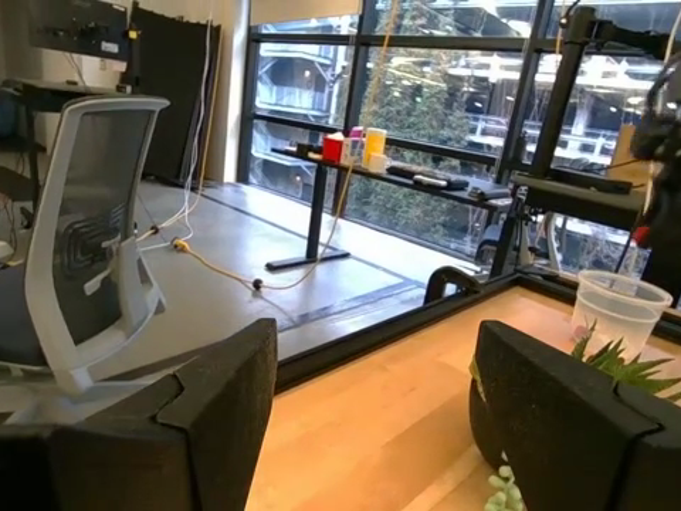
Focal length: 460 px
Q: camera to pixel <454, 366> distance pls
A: Estimated at 0.501 m.
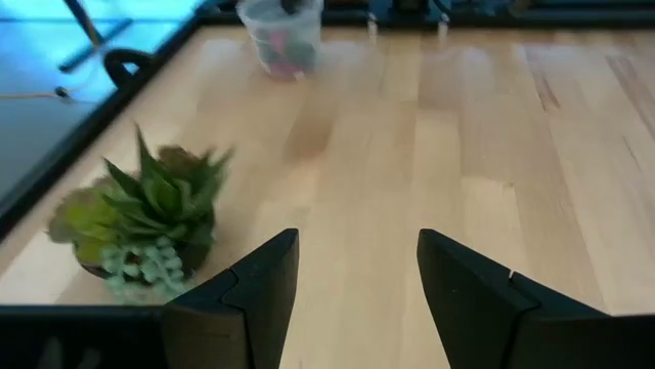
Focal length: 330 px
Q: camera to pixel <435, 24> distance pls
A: Estimated at 0.500 m.
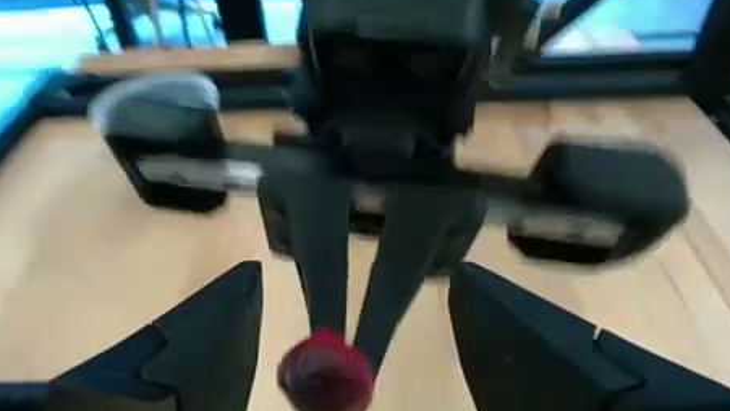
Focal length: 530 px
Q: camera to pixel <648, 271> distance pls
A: Estimated at 0.393 m.
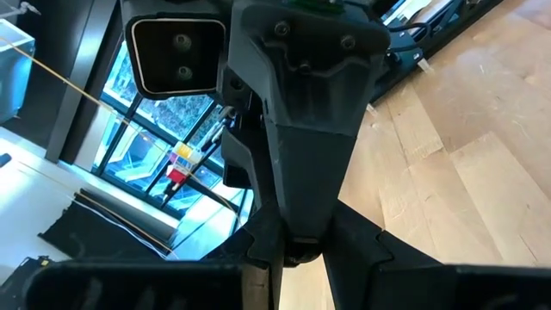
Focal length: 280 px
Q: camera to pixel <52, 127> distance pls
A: Estimated at 3.535 m.
